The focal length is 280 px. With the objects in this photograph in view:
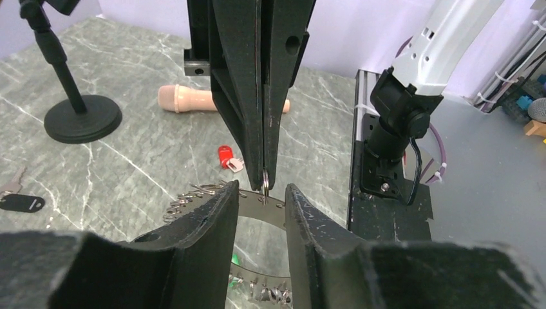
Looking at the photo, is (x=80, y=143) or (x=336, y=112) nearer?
(x=80, y=143)

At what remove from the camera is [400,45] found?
63.8 centimetres

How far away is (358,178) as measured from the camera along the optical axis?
1.466 ft

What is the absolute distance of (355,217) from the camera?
0.397m

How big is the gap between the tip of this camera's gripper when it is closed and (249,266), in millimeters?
218

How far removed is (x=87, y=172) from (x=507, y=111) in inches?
33.83

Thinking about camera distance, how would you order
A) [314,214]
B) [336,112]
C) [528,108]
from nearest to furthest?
[314,214], [336,112], [528,108]

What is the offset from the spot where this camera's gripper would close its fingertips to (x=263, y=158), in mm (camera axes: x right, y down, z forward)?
(1, -16, 10)

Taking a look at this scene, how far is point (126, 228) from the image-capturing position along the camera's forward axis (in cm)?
34.4

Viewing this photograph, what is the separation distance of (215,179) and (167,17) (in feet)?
1.734

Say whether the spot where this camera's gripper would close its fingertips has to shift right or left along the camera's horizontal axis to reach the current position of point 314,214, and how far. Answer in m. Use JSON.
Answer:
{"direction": "right", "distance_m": 0.021}

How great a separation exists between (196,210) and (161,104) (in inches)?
16.86

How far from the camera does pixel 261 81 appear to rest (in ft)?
0.487

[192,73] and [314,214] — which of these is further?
[192,73]

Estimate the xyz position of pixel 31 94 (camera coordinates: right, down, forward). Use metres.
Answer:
(-0.426, -0.108, 0.485)

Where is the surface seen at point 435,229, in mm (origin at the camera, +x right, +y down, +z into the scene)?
(236, 106, 397)

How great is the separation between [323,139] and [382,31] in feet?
1.050

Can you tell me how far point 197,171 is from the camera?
16.50 inches

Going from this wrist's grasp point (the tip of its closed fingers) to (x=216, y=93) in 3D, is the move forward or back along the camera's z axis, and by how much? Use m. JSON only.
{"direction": "forward", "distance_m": 0.037}

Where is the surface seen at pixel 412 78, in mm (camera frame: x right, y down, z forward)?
(183, -102, 360)

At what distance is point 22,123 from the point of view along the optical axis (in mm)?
439

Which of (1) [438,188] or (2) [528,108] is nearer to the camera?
(1) [438,188]

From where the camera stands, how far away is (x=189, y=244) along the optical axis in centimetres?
6.7

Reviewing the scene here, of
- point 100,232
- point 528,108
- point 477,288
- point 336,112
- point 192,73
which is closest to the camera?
point 477,288

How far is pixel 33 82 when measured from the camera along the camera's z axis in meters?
0.509

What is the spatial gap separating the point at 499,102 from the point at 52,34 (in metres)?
0.846

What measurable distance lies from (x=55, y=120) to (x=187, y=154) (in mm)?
213
